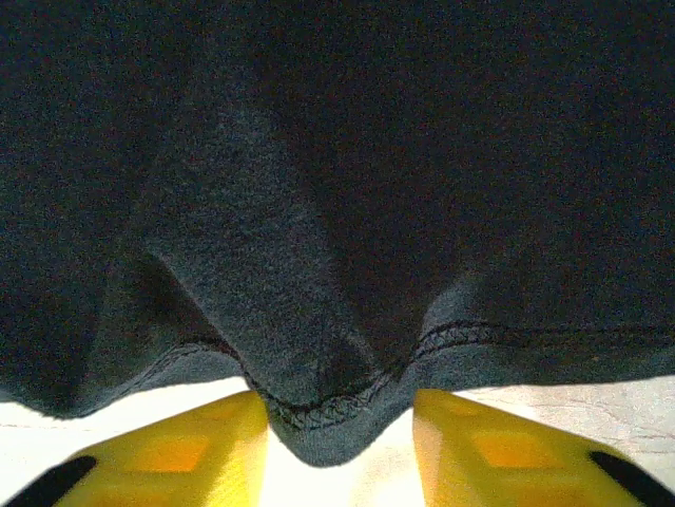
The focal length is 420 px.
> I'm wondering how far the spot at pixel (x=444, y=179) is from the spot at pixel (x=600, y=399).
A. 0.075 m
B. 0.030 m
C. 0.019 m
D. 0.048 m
A
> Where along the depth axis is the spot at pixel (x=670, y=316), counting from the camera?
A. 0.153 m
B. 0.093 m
B
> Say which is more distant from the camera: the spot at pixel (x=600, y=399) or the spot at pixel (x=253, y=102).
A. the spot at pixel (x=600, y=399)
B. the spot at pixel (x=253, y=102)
A
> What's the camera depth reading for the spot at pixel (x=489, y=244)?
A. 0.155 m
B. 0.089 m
B
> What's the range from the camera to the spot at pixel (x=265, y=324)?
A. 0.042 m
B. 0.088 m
B
